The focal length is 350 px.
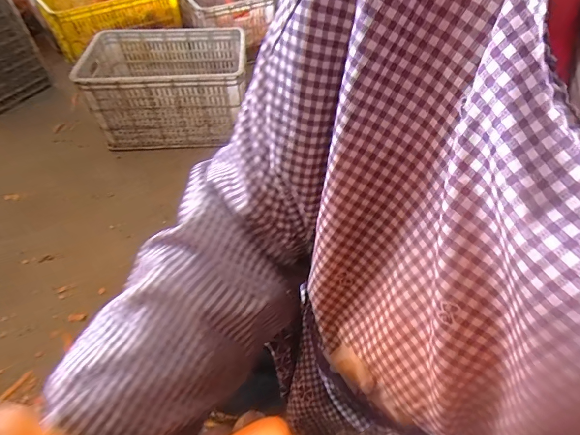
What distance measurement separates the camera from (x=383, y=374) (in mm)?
203

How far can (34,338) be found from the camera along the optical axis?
2.555 ft

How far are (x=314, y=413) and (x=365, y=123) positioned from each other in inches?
12.25

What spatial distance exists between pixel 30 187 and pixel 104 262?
375 mm

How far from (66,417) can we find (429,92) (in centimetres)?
27.0

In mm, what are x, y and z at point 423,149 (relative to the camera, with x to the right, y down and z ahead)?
(65, -33, 168)

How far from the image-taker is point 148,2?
1219 millimetres

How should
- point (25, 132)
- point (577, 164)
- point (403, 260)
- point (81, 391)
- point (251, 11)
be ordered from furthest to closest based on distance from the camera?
point (251, 11) > point (25, 132) > point (81, 391) > point (403, 260) > point (577, 164)

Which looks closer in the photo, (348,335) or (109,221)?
(348,335)

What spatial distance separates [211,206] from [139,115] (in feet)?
3.239

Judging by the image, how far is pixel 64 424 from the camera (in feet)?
0.678

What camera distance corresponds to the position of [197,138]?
1.181m

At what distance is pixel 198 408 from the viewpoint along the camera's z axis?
0.797 ft

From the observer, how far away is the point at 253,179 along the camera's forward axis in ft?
0.803

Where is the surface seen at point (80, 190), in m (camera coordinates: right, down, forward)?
(-0.620, -0.081, 1.031)

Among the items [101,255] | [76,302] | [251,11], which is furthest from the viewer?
[251,11]

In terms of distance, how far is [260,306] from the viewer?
264 millimetres

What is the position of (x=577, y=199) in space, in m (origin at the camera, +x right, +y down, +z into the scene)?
(0.091, -0.006, 0.110)

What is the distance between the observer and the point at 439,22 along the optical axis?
14.7 centimetres

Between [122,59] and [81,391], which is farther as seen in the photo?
[122,59]

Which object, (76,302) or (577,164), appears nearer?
(577,164)

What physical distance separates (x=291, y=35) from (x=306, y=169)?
71 mm
